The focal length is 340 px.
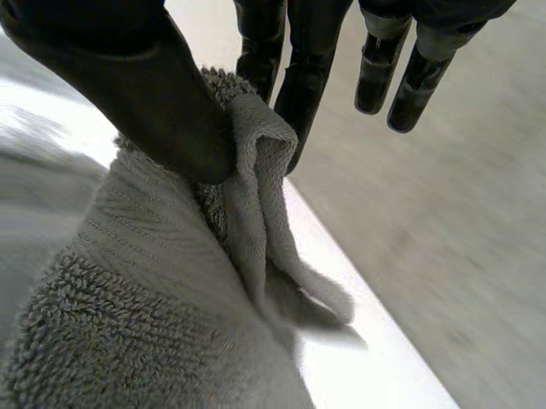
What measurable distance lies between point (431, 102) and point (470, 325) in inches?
15.36

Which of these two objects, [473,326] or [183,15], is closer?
[473,326]

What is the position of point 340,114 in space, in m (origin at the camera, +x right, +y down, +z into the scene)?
(0.152, -0.188, 0.723)

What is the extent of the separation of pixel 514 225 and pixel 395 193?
7.50 inches

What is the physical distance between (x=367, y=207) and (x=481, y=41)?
348 millimetres

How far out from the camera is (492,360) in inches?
20.08

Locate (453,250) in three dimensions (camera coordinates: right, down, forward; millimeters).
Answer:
(309, 81, 562)

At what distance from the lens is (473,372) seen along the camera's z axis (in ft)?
1.712

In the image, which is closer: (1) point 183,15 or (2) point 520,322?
(2) point 520,322

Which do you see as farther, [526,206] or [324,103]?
[324,103]

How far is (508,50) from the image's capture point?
54.9cm

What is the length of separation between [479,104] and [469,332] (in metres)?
0.379

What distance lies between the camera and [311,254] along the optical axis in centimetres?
57.4

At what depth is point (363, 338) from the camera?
48.9 cm

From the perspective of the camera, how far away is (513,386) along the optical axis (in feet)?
1.614

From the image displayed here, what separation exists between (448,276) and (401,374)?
18.0 centimetres

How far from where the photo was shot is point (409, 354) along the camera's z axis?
549 mm

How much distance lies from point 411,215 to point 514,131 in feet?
0.676

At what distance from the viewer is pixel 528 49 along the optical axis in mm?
533

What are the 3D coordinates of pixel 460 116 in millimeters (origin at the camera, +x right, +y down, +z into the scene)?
(331, -149, 581)

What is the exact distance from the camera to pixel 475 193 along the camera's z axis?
55.2 centimetres
